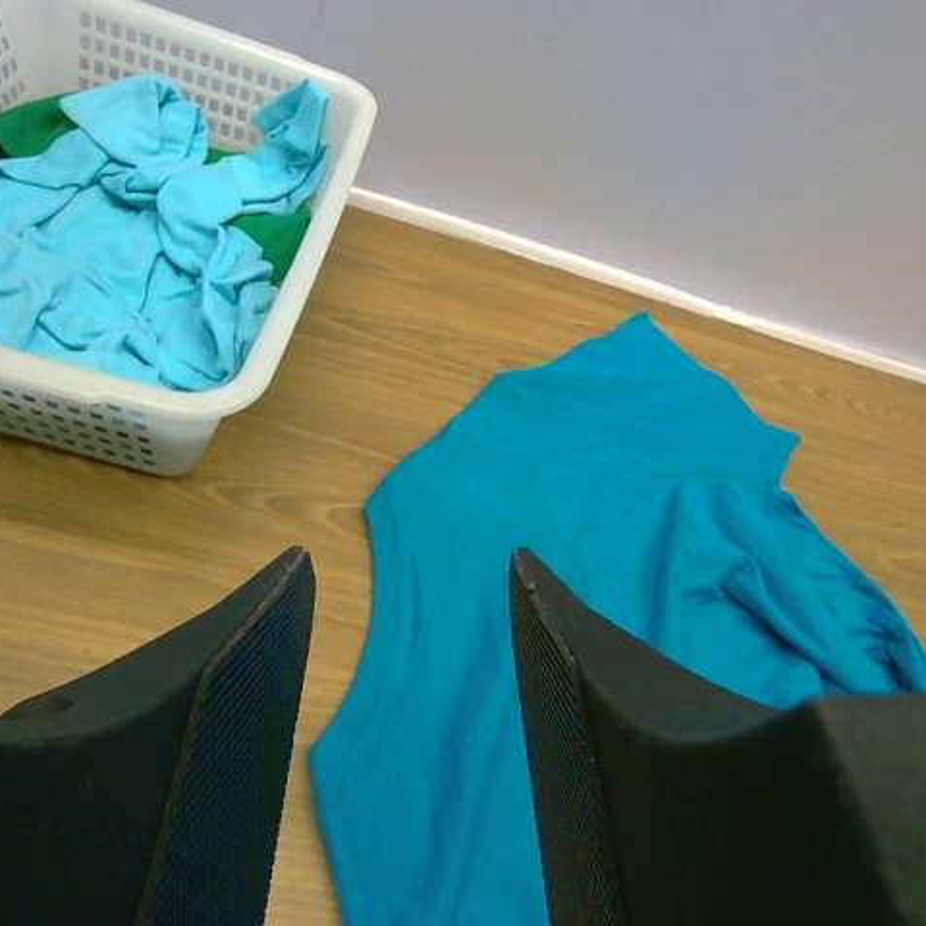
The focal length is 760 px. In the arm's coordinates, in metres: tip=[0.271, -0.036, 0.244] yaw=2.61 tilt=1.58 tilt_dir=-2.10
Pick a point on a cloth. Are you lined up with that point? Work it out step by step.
Cloth: pixel (616, 458)
Going straight down, the gripper lands at: (274, 856)
Offset right in the picture ≈ 0.199 m
Offset up in the picture ≈ 0.264 m
Picture right, in the arm's axes = (cos(yaw), sin(yaw)) = (cos(2.61), sin(2.61)) = (-0.862, 0.507)
Picture up, in the arm's axes = (-sin(yaw), cos(yaw)) = (-0.507, -0.862)
Move = offset right · picture right + offset up · picture up = 0.199 · (-0.862, 0.507) + 0.264 · (-0.507, -0.862) = (-0.305, -0.127) m
Goal = tip + move = (0.271, -0.036) + (-0.305, -0.127) = (-0.034, -0.163) m
Length of the move = √((-0.305)² + (-0.127)²) = 0.330 m
Lined up (within 0.02 m)? 0.330 ≥ 0.02, so no
